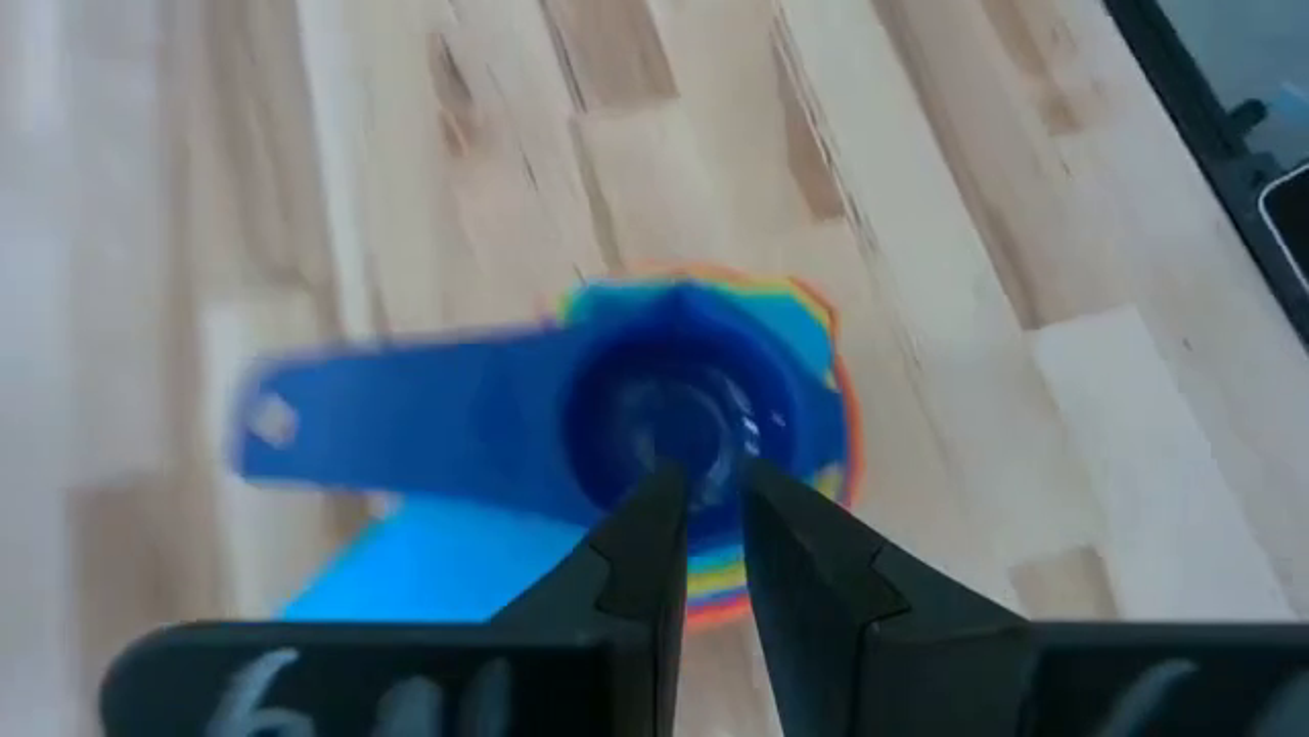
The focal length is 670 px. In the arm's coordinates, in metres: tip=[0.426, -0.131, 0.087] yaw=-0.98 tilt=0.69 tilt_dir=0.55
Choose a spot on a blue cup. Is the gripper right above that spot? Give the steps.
Blue cup: at (686, 418)
Where the gripper would land: (704, 514)
Gap right in the picture: about -0.004 m
Gap up in the picture: about 0.021 m
Picture right, in the arm's axes = (cos(yaw), sin(yaw)) = (cos(-0.98), sin(-0.98)) = (0.557, -0.830)
Picture up, in the arm's axes = (-sin(yaw), cos(yaw)) = (0.830, 0.557)
Move = gap right * picture right + gap up * picture up = -0.004 * (0.557, -0.830) + 0.021 * (0.830, 0.557) = (0.015, 0.015) m
Target = tip + move = (0.426, -0.131) + (0.015, 0.015) = (0.441, -0.116) m
Distance to move = sqrt(0.015^2 + 0.015^2) = 0.021 m
Lined up (within 0.02 m)? 0.021 >= 0.02, so no
